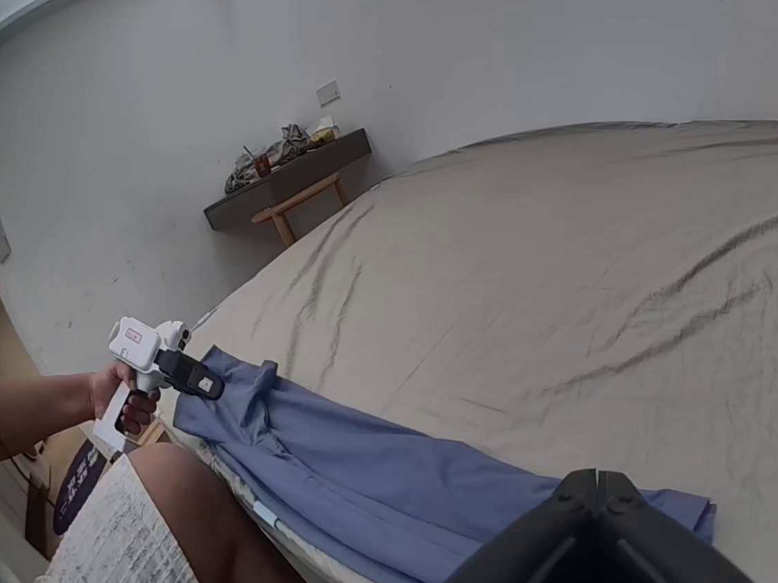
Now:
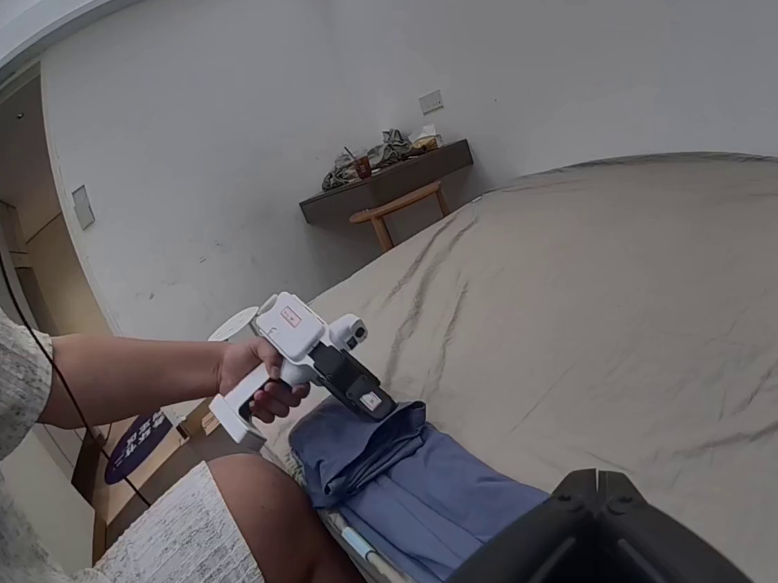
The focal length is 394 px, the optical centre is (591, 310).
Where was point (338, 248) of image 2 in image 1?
[243, 250]
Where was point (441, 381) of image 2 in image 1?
[335, 356]
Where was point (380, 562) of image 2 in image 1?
[289, 532]
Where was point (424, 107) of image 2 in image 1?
[321, 99]
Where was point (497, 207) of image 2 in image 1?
[393, 192]
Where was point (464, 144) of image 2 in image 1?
[362, 133]
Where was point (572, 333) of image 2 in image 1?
[454, 297]
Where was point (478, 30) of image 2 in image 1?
[373, 18]
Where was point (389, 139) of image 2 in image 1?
[288, 135]
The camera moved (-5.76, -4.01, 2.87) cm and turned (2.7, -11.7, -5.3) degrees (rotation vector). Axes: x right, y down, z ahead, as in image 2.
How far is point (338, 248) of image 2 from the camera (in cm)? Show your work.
Match in image 1: (243, 250)
Lens distortion: too large to triangulate
Depth ≈ 211.2 cm
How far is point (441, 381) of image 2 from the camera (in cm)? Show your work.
Match in image 1: (335, 356)
Lens distortion: too large to triangulate
Depth ≈ 54.1 cm
